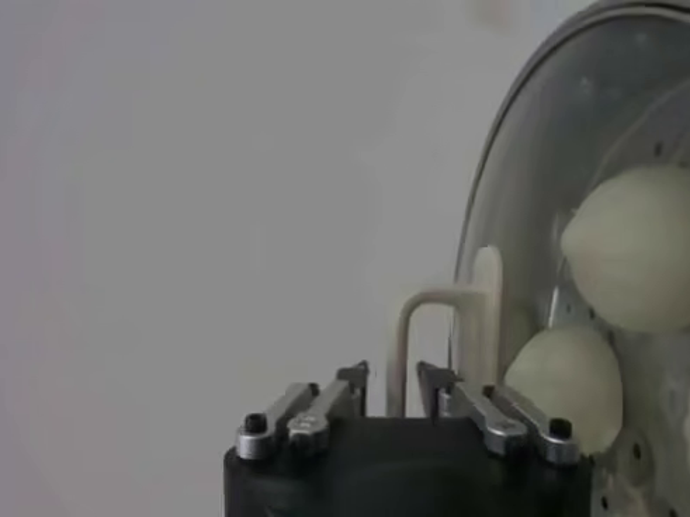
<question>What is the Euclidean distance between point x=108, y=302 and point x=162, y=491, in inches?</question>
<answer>8.6 in</answer>
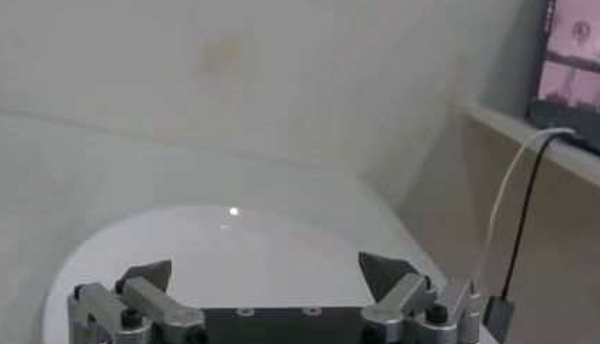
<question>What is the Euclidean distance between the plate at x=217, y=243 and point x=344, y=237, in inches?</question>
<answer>6.8 in</answer>
